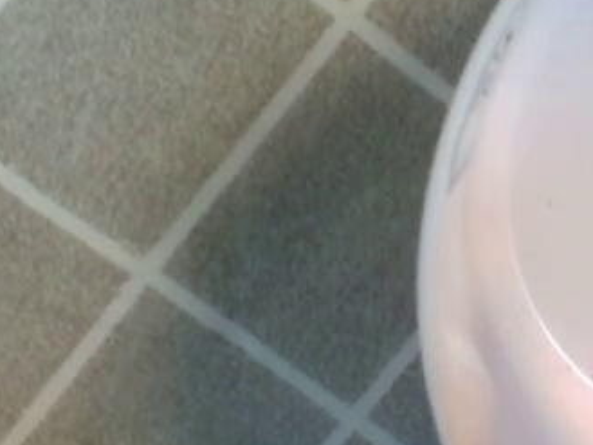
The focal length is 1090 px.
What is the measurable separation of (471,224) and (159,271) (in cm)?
4.4

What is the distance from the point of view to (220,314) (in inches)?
6.20

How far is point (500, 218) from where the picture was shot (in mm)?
150

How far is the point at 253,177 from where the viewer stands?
152mm

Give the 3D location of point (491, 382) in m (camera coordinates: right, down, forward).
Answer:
(0.026, 0.022, 0.149)

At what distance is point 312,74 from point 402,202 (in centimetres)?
2.2

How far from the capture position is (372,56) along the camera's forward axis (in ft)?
0.481

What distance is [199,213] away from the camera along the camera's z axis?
15.3cm

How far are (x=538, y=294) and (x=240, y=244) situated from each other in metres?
0.043

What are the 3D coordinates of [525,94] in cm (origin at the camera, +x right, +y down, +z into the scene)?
(3.1, -1.7, 14.6)

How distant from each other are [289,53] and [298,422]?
0.177 feet

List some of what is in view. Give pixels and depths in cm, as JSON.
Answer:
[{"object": "pink bowl", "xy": [574, 211], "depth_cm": 15.0}]

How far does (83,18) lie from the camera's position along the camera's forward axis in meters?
0.147

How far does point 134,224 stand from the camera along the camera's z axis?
0.505 feet

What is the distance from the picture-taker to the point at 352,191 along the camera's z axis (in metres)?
0.152
